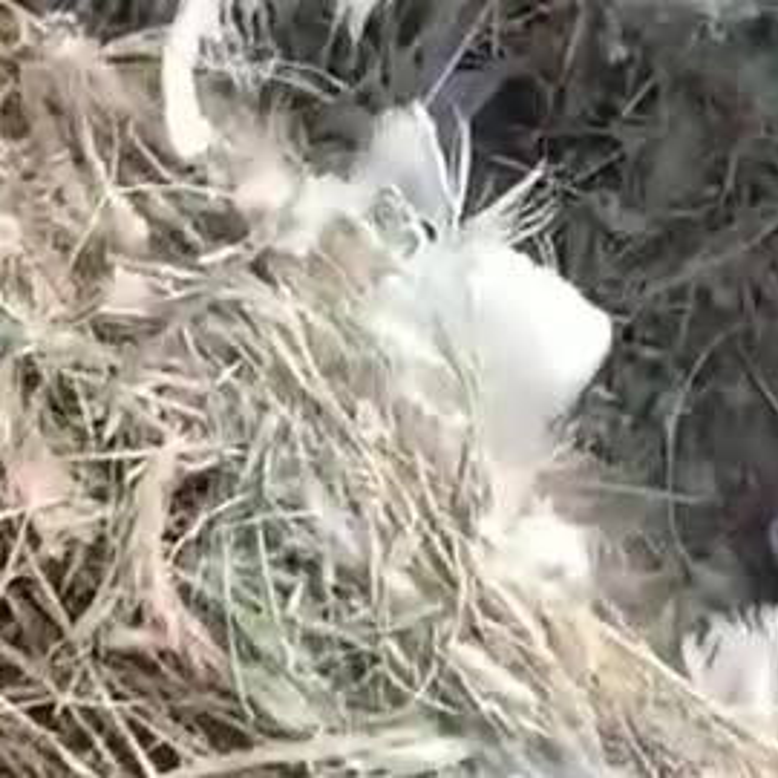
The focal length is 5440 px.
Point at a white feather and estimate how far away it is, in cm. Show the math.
Location: (479, 303)
Endpoints: (387, 113), (548, 453)
Apparent span = sqrt((548 - 387)**2 + (453 - 113)**2) = 376 px
Physical span ~ 5.1 cm
Distance = focal length * physical span / apparent span = 5440 * 5.1 / 376 = 73.8 cm
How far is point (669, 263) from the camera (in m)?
0.799
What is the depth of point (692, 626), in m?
0.751
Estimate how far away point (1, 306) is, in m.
0.708
